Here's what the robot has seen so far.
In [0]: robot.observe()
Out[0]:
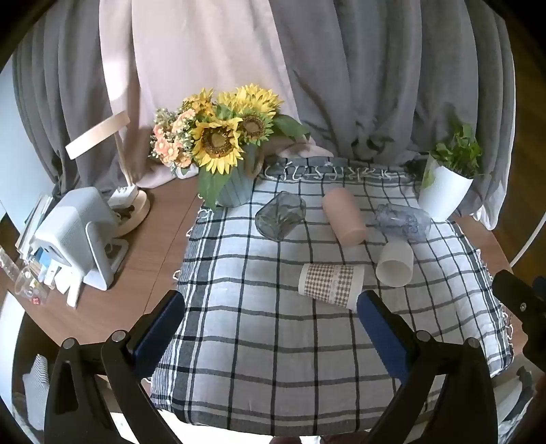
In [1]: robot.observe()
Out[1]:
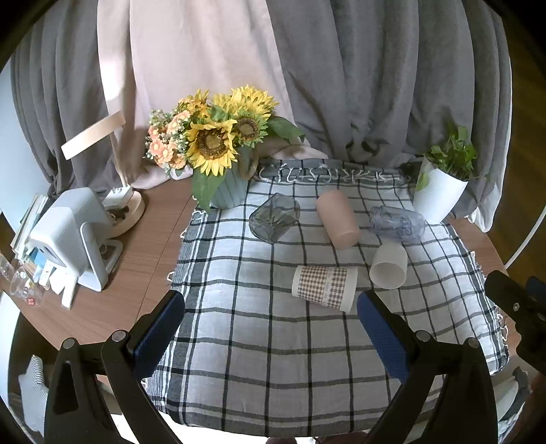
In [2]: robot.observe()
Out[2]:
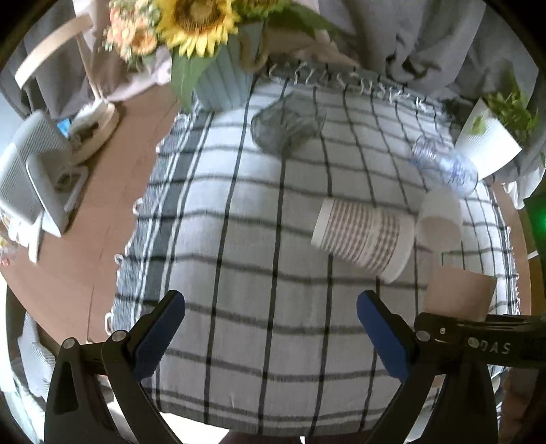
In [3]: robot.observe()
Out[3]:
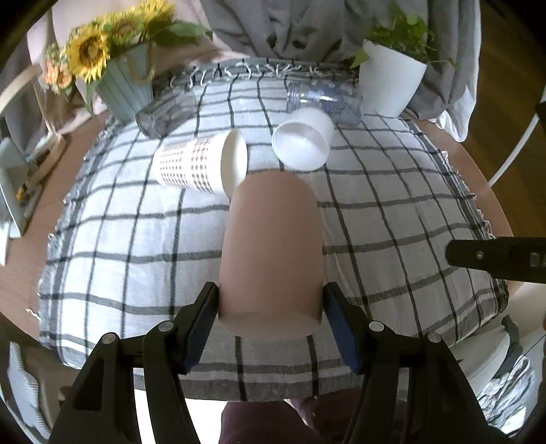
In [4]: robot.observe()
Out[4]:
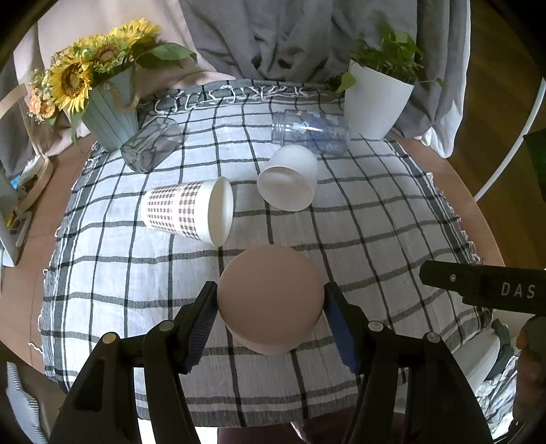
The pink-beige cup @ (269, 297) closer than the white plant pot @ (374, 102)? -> yep
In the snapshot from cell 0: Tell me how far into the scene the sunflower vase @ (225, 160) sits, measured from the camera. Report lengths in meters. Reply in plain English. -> The distance from the camera to the sunflower vase @ (225, 160) is 0.328 m.
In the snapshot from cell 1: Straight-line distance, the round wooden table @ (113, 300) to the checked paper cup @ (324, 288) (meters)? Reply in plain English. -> From the round wooden table @ (113, 300) to the checked paper cup @ (324, 288) it is 0.407 m.
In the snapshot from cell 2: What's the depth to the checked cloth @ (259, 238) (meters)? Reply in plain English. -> The distance from the camera to the checked cloth @ (259, 238) is 0.230 m.
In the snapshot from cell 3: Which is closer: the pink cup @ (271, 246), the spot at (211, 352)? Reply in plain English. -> Weighing the pink cup @ (271, 246) against the spot at (211, 352) for camera distance, the nearer is the pink cup @ (271, 246).
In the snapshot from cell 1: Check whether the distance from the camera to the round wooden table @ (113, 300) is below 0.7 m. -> yep
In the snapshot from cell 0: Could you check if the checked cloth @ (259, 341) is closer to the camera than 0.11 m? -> nope
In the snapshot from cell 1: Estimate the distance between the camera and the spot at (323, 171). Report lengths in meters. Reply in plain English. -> Relative to the camera, the spot at (323, 171) sits at a depth of 0.563 m.
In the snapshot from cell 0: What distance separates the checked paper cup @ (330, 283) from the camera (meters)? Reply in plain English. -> The camera is separated from the checked paper cup @ (330, 283) by 0.286 m.
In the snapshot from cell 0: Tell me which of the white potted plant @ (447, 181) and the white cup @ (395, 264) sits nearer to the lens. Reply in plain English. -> Depth-wise, of the white potted plant @ (447, 181) and the white cup @ (395, 264), the nearer is the white cup.
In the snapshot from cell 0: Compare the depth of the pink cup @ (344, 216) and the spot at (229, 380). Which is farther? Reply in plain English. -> Of the pink cup @ (344, 216) and the spot at (229, 380), the camera is farther from the pink cup @ (344, 216).
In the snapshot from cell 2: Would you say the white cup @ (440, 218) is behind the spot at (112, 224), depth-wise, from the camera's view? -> nope
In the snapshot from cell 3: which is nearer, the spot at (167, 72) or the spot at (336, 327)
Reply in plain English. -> Between the spot at (167, 72) and the spot at (336, 327), the one more in the foreground is the spot at (336, 327).
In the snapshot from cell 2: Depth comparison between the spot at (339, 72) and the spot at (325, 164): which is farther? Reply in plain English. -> From the camera's viewpoint, the farther of the spot at (339, 72) and the spot at (325, 164) is the spot at (339, 72).
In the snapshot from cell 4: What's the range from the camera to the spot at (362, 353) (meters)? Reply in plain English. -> Along the camera's viewing axis, the spot at (362, 353) is 0.061 m out.
